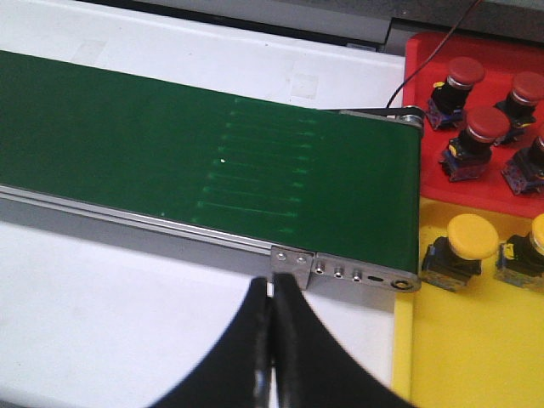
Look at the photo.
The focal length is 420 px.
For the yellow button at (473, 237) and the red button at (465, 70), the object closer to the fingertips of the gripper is the yellow button.
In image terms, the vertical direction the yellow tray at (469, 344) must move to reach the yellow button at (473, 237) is up.
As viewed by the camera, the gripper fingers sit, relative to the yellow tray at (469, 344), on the left.
